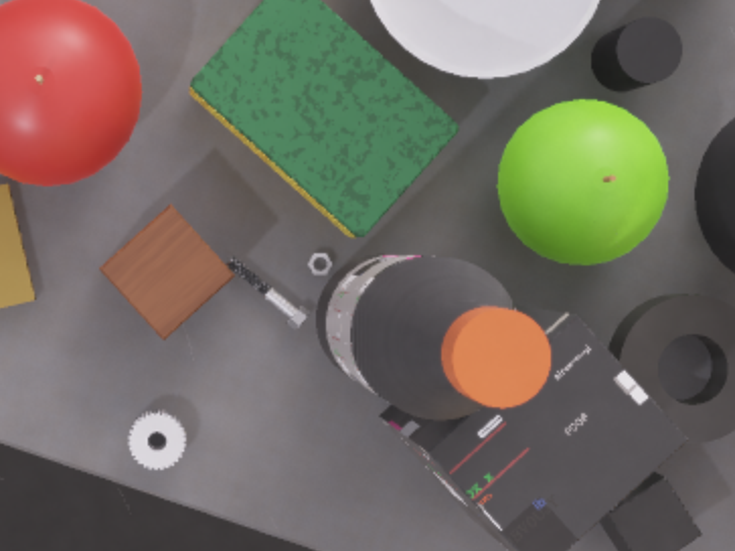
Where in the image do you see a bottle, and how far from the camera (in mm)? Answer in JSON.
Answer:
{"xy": [430, 335], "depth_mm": 486}

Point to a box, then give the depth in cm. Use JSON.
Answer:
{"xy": [547, 446], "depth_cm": 57.1}

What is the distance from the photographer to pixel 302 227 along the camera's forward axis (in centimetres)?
67.3

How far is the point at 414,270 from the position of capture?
534 mm

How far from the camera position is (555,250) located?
0.642m

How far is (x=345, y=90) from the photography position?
2.115ft

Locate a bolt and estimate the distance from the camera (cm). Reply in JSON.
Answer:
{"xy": [270, 294], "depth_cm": 66.4}

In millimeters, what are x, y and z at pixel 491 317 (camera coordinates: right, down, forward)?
(37, 13, 450)

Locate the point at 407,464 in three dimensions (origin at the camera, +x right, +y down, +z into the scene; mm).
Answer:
(18, 88, 683)

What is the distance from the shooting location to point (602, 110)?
0.638 m

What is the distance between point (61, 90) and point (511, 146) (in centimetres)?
19.8

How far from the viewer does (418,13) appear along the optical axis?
2.207 ft

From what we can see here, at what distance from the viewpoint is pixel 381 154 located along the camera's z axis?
2.125 feet

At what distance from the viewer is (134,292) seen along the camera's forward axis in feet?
2.037

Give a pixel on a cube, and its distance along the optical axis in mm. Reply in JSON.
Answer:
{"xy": [650, 523], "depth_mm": 668}
